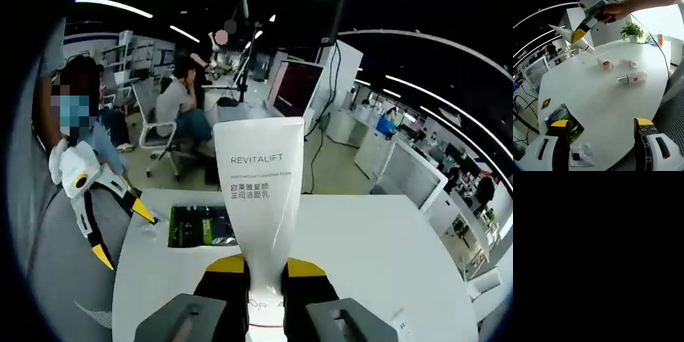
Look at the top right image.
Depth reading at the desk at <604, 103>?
About 9.0 inches.
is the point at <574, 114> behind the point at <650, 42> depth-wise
no
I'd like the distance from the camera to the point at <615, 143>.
The point at <615, 143> sits about 5.1 inches away.
